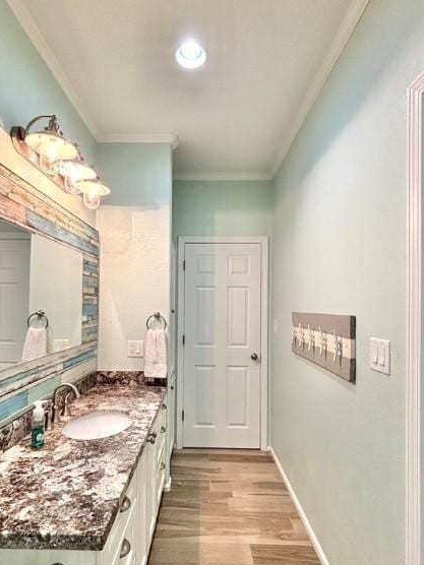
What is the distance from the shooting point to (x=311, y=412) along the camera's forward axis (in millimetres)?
1884

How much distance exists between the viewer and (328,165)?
174 centimetres

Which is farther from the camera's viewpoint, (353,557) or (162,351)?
(162,351)

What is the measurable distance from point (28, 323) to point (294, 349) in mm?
1697

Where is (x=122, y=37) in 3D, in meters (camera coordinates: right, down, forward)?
(-0.41, -1.11, 1.54)

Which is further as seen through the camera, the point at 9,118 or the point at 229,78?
the point at 229,78

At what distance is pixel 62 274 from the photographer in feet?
5.59

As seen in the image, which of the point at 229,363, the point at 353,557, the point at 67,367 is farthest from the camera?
the point at 229,363

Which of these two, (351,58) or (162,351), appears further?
(162,351)

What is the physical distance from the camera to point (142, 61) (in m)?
1.69

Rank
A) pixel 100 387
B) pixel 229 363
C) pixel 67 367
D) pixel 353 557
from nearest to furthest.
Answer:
pixel 353 557
pixel 67 367
pixel 100 387
pixel 229 363

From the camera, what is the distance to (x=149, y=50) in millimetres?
1622

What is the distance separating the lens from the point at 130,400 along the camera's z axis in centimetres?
180

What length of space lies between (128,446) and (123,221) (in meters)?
1.58

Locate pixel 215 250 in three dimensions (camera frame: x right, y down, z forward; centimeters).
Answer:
(2, -28, 310)

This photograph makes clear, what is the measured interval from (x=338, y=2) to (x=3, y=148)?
1.45m

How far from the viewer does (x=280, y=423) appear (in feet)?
8.77

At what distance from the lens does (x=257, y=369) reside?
303cm

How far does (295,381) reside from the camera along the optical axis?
2.26 m

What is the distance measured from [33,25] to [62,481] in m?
1.84

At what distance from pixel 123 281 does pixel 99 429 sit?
1043 millimetres

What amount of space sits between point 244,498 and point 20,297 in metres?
2.00

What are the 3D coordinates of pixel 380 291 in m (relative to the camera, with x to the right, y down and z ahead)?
(0.60, 0.04, 1.19)
